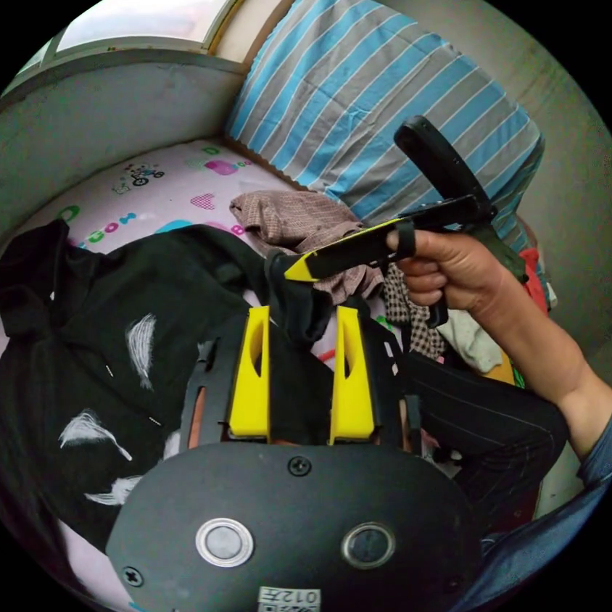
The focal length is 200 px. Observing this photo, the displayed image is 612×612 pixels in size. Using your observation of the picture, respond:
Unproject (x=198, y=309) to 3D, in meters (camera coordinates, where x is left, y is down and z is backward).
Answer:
(0.210, 0.006, -0.364)

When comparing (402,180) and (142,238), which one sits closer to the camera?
(142,238)

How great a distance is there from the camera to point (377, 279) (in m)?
0.52

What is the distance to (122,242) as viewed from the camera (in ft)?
1.17

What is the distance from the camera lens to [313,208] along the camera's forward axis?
71.4cm

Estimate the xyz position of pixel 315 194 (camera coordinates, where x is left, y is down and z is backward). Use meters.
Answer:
(-0.043, -0.449, -0.756)

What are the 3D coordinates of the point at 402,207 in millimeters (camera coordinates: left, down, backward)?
(-395, -403, -730)

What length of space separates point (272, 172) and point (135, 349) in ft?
2.94

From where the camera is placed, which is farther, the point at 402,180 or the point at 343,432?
the point at 402,180

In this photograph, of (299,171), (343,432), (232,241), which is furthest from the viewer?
(299,171)

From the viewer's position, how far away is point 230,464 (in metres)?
0.04

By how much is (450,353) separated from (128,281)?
925 millimetres

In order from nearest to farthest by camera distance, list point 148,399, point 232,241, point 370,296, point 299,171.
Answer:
point 148,399 → point 232,241 → point 370,296 → point 299,171

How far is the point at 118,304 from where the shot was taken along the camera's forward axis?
0.919 feet

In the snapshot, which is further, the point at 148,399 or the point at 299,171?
the point at 299,171

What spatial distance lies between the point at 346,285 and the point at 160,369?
19.68 inches

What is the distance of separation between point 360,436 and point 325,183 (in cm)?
90.7

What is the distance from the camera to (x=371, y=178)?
68.6 cm

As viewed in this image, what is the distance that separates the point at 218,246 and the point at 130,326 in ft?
0.85

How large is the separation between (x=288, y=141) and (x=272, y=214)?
0.49 m

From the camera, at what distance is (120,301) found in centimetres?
28.5

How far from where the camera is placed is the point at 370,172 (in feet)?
2.21

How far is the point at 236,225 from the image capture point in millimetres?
562
